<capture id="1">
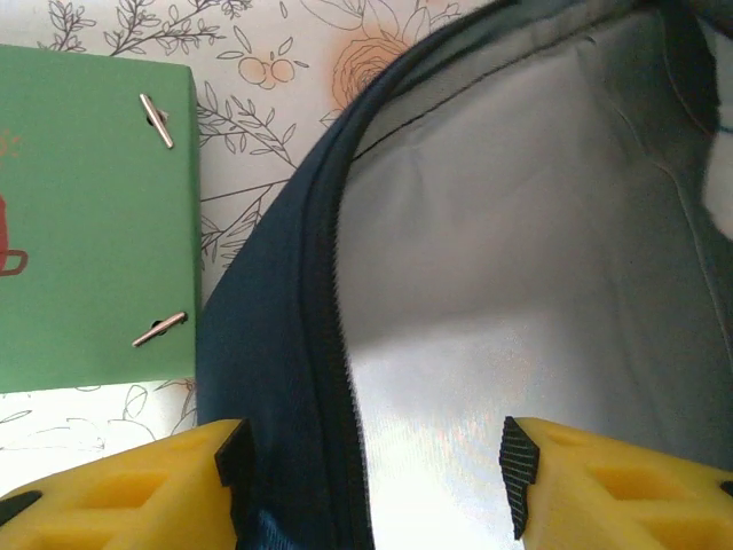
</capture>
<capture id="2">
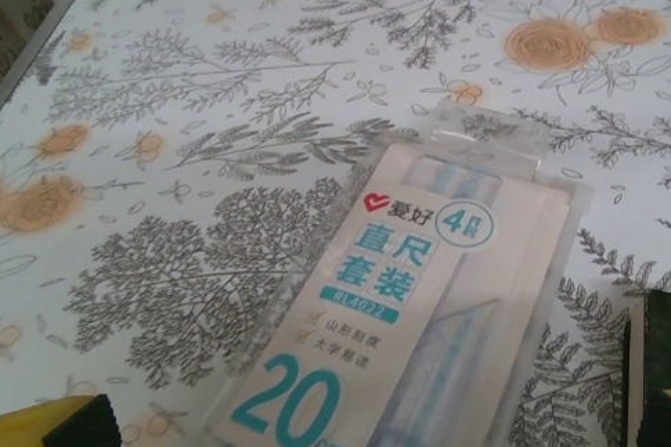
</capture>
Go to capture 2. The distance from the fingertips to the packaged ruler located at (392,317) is 3.4 in.
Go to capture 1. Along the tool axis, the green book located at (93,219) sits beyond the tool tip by 1.8 in.
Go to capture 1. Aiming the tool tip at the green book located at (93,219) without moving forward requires 3.0 in left and 1.3 in up.
